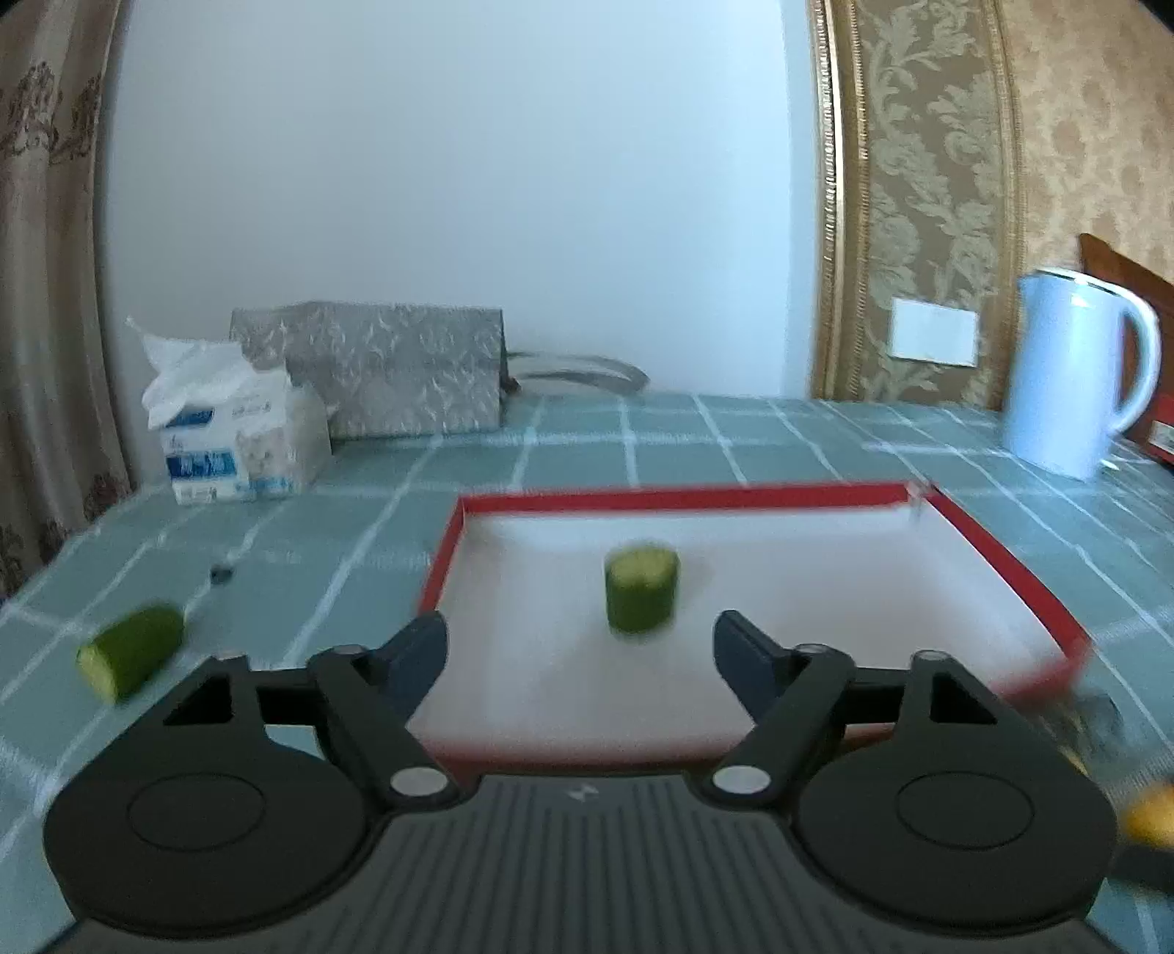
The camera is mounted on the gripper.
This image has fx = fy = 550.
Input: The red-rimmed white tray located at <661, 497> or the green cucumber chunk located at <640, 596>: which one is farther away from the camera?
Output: The more distant is the red-rimmed white tray.
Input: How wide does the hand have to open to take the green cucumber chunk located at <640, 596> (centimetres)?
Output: Maybe 3.4 cm.
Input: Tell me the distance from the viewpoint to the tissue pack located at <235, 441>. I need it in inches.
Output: The depth is 14.7 in.
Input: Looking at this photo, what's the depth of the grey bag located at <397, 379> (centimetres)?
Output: 50.5 cm from the camera.
